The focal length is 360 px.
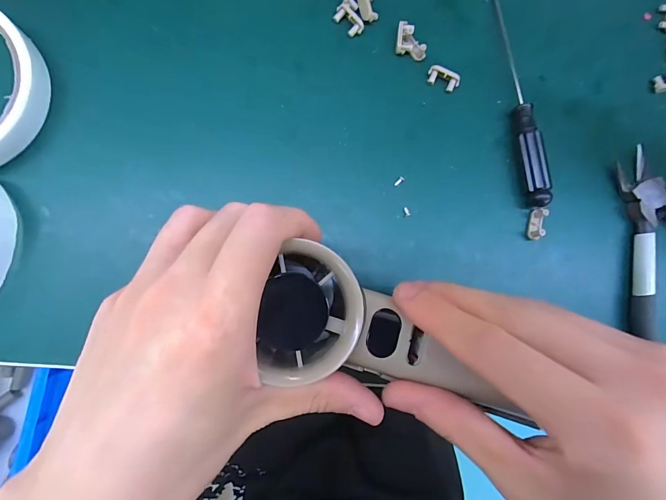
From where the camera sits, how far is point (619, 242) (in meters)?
0.220

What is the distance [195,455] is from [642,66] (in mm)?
333

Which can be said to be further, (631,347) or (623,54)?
(623,54)

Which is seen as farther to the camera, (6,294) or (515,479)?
(6,294)

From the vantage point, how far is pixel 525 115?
0.687ft

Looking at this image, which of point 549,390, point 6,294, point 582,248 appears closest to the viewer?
point 549,390

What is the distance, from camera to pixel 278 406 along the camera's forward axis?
0.146 meters

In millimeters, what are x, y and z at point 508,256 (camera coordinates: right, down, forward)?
(103, 4, 208)

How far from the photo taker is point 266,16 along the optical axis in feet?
0.682

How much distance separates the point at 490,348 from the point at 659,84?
0.766 ft

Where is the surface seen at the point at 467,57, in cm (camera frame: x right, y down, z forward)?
(8.1, -11.6, 21.5)

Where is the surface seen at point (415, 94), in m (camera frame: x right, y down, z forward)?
(0.049, -0.093, 0.213)

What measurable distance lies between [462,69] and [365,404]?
19.6 centimetres

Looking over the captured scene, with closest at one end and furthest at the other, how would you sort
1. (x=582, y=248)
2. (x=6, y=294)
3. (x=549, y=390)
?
1. (x=549, y=390)
2. (x=6, y=294)
3. (x=582, y=248)

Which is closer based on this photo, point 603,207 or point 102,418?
point 102,418

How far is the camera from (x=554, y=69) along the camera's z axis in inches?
8.84

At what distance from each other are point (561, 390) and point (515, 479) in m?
0.046

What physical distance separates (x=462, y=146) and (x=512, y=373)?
0.140 meters

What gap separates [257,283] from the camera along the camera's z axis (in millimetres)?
128

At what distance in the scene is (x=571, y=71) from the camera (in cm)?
22.9

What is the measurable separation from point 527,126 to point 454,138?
42 millimetres

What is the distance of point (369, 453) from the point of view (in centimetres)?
31.4

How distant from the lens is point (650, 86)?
9.05 inches
